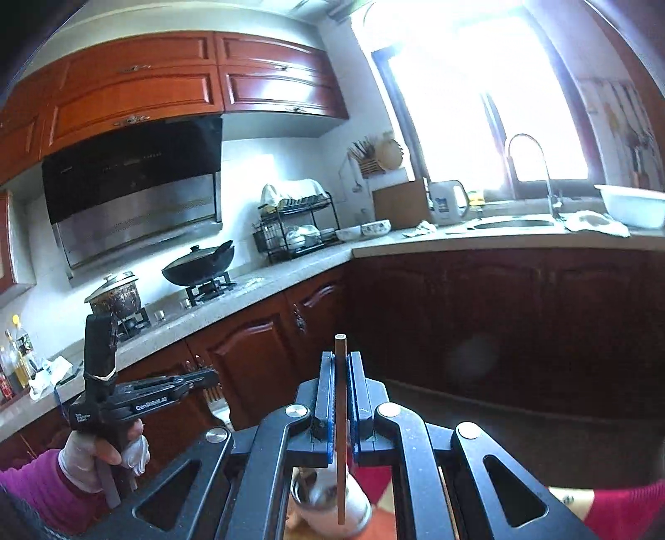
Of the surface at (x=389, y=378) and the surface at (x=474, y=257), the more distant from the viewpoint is the surface at (x=389, y=378).
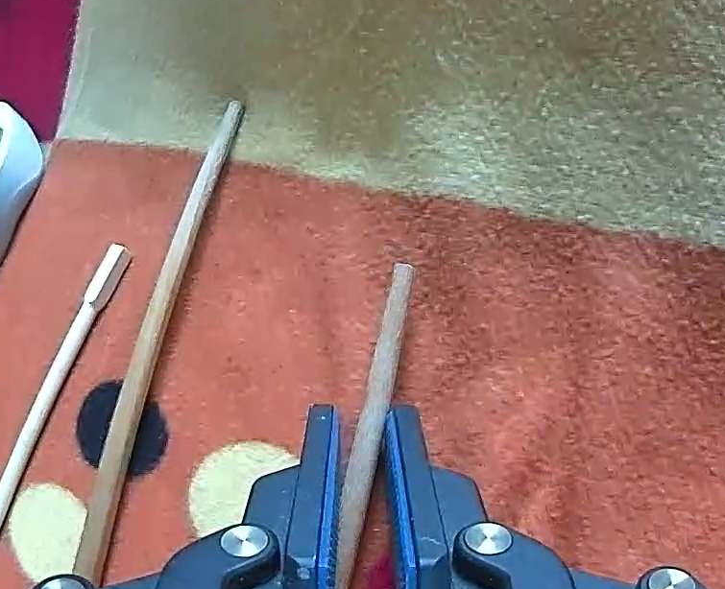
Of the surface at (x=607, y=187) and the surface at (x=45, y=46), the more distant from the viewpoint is the surface at (x=45, y=46).
